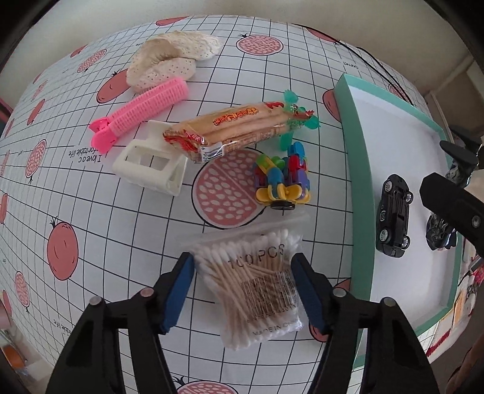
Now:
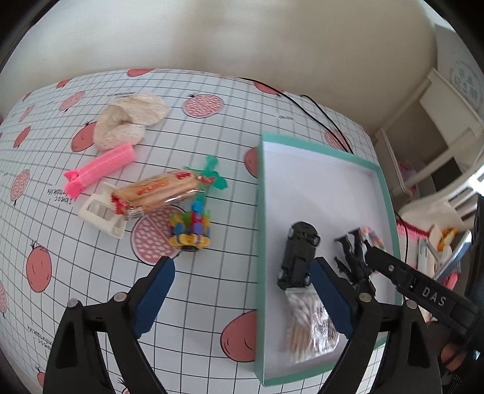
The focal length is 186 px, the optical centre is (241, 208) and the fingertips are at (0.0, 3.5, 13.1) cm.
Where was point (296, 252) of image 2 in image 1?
[395, 209]
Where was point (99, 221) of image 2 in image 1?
[146, 172]
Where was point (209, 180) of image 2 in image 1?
[307, 114]
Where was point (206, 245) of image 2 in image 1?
[308, 199]
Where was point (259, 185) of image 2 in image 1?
[345, 130]
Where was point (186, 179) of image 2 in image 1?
[278, 110]
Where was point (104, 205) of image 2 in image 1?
[151, 153]
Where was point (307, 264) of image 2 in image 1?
[404, 223]
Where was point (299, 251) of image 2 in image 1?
[397, 208]
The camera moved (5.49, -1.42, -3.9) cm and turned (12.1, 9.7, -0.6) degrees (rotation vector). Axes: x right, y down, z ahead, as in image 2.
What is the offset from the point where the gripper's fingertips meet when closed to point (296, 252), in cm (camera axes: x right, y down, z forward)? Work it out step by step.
Same point in image 1: (395, 209)
Lens distortion: too large to triangulate
Estimated depth ~ 17.2 cm
Right of the camera ~ 5.4 cm
Down from the camera ~ 4.3 cm
From the fingertips = (right, down, depth) - fingertips = (5.4, 4.3, 17.2) - (0.0, 3.5, 13.1) = (5.4, 0.8, 4.1) cm
Between the fingers? no
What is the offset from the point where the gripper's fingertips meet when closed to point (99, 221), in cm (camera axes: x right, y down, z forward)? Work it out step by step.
Same point in image 1: (146, 172)
Lens distortion: too large to triangulate
Estimated depth ~ 13.9 cm
Right of the camera ~ -13.5 cm
Down from the camera ~ 1.2 cm
From the fingertips = (right, down, depth) - fingertips = (-13.5, 1.2, 13.9) - (0.0, 3.5, 13.1) = (-13.5, -2.3, 0.8) cm
Between the fingers? no
